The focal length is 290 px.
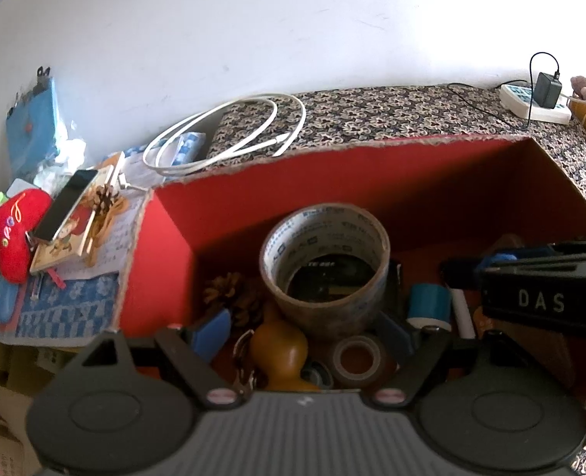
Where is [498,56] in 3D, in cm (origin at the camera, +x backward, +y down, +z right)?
(-40.1, -39.4, 43.1)

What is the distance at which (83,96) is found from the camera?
0.45 m

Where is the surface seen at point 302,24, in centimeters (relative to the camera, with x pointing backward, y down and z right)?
(-40.8, -37.9, 1.1)

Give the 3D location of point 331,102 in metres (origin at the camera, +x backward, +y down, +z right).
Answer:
(-0.459, -0.236, 0.064)

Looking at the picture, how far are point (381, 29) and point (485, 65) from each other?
247 millimetres

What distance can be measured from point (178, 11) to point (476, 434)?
0.61 metres

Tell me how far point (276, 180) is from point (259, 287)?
0.302 feet

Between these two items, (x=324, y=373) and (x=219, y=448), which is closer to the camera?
(x=219, y=448)

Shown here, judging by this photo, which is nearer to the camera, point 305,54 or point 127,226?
point 127,226

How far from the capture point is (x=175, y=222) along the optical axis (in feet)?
0.64

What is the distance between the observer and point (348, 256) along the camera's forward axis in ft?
0.75

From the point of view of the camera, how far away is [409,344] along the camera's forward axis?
3.71 inches

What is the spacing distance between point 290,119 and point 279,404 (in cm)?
44.2

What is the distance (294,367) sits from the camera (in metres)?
0.17

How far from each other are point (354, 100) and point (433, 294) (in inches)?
15.02

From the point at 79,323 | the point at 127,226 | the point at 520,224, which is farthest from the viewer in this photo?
the point at 127,226

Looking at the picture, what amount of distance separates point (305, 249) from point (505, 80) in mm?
631

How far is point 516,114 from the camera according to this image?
380mm

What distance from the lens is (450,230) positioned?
23.3 centimetres

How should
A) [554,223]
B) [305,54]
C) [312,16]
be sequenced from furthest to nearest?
[305,54], [312,16], [554,223]

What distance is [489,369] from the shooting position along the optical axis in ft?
0.19

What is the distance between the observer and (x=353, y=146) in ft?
0.54

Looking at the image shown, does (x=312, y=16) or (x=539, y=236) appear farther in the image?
(x=312, y=16)
